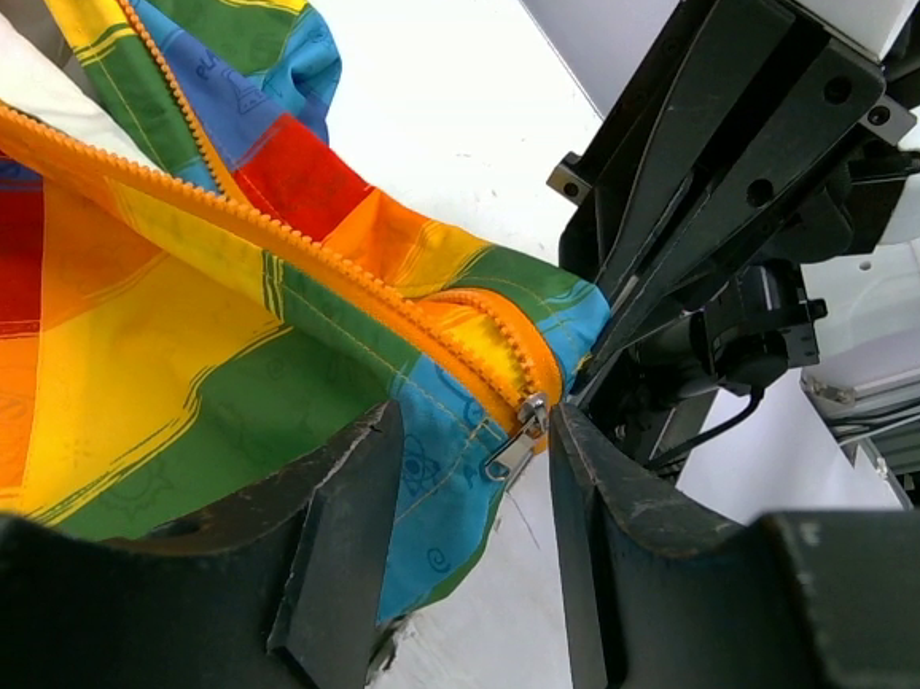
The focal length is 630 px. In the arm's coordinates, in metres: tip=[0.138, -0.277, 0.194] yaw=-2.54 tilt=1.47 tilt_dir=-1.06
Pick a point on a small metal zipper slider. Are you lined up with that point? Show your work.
Small metal zipper slider: at (513, 457)
Going straight down, the gripper lands at: (425, 439)
Offset right in the image: about 0.022 m
Offset up in the image: about -0.002 m
Image right, in the arm's axes = (cos(yaw), sin(yaw)) = (cos(-2.54), sin(-2.54)) = (-0.824, -0.566)
Image up, in the arm's axes = (-sin(yaw), cos(yaw)) = (0.566, -0.824)
Move = offset right * image right + offset up * image up = 0.022 * (-0.824, -0.566) + (-0.002) * (0.566, -0.824) = (-0.019, -0.011) m
New position = tip + move = (0.138, -0.277) + (-0.019, -0.011) = (0.119, -0.288) m
Distance to move = sqrt((-0.019)^2 + (-0.011)^2) = 0.022 m
Lined up (within 0.02 m)? 0.022 >= 0.02, so no
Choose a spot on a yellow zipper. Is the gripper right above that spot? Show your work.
Yellow zipper: at (230, 210)
Going straight down, the gripper lands at: (425, 439)
Offset right in the image: about -0.059 m
Offset up in the image: about 0.052 m
Image right, in the arm's axes = (cos(yaw), sin(yaw)) = (cos(-2.54), sin(-2.54)) = (-0.824, -0.566)
Image up, in the arm's axes = (-sin(yaw), cos(yaw)) = (0.566, -0.824)
Move = offset right * image right + offset up * image up = -0.059 * (-0.824, -0.566) + 0.052 * (0.566, -0.824) = (0.078, -0.009) m
New position = tip + move = (0.138, -0.277) + (0.078, -0.009) = (0.216, -0.286) m
Distance to move = sqrt(0.078^2 + (-0.009)^2) = 0.079 m
Lined up (within 0.02 m)? 0.079 >= 0.02, so no
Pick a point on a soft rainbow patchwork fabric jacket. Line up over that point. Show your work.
Soft rainbow patchwork fabric jacket: at (304, 314)
Going straight down, the gripper lands at: (425, 439)
Offset right in the image: about -0.030 m
Offset up in the image: about 0.036 m
Image right, in the arm's axes = (cos(yaw), sin(yaw)) = (cos(-2.54), sin(-2.54)) = (-0.824, -0.566)
Image up, in the arm's axes = (-sin(yaw), cos(yaw)) = (0.566, -0.824)
Move = offset right * image right + offset up * image up = -0.030 * (-0.824, -0.566) + 0.036 * (0.566, -0.824) = (0.045, -0.013) m
New position = tip + move = (0.138, -0.277) + (0.045, -0.013) = (0.183, -0.290) m
Distance to move = sqrt(0.045^2 + (-0.013)^2) = 0.047 m
Lined up before moving (within 0.02 m)? 0.047 >= 0.02, so no
